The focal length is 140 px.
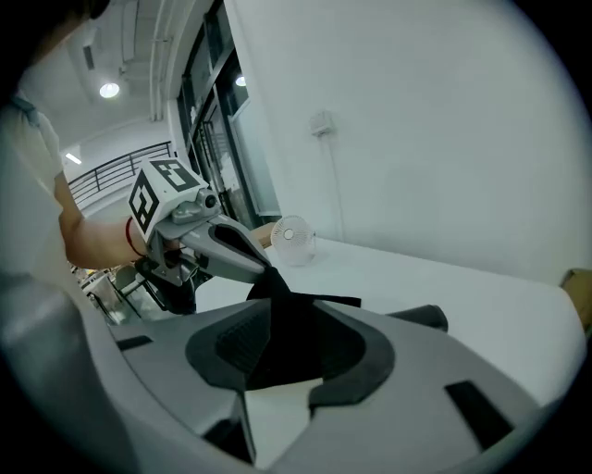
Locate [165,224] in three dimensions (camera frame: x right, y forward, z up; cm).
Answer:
(-14.0, 12.0, 0.9)

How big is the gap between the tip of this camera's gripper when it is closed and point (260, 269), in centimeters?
5.6

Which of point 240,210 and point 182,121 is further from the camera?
point 182,121

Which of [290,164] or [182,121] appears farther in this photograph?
[182,121]

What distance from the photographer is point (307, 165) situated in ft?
1.99

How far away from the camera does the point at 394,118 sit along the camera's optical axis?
305mm

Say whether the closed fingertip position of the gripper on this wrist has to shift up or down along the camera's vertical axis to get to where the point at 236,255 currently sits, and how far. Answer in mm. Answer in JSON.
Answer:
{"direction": "up", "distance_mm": 29}

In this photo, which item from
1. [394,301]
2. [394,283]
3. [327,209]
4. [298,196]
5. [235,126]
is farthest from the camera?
[235,126]

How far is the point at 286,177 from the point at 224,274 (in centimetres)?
67.4

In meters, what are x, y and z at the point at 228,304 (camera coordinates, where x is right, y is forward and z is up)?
(-0.215, 0.401, -0.231)

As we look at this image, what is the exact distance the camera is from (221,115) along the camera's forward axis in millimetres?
1284

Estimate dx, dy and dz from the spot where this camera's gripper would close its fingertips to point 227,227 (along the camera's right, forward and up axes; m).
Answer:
(-0.087, 0.078, 0.061)

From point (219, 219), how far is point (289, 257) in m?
0.35

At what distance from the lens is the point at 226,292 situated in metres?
0.46

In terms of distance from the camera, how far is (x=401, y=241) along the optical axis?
450mm

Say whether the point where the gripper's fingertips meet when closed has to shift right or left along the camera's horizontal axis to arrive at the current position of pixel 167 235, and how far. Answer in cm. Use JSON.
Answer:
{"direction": "left", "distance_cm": 12.4}

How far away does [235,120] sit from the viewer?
4.348ft

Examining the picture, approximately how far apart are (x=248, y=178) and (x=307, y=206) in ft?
3.99

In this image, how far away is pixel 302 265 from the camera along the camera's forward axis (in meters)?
0.51

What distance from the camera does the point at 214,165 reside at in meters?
2.05

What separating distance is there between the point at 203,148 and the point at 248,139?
1.64 metres

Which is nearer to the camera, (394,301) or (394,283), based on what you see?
(394,301)

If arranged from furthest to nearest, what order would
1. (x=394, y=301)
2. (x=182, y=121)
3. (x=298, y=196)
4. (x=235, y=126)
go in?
1. (x=182, y=121)
2. (x=235, y=126)
3. (x=298, y=196)
4. (x=394, y=301)

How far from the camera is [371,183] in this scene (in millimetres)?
457

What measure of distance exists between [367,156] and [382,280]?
411mm

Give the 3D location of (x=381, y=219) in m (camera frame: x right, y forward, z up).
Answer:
(0.335, 0.483, 0.051)

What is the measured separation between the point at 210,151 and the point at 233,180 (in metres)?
0.84
